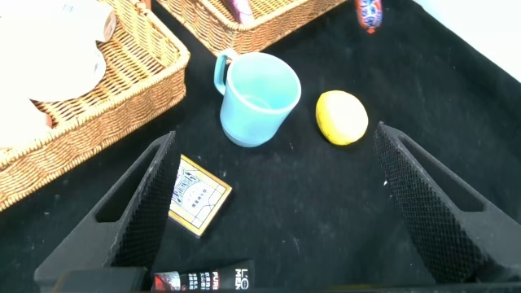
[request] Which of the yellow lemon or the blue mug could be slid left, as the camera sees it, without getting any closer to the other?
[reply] The blue mug.
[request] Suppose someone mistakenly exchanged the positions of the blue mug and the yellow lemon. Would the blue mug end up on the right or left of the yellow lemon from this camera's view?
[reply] Right.
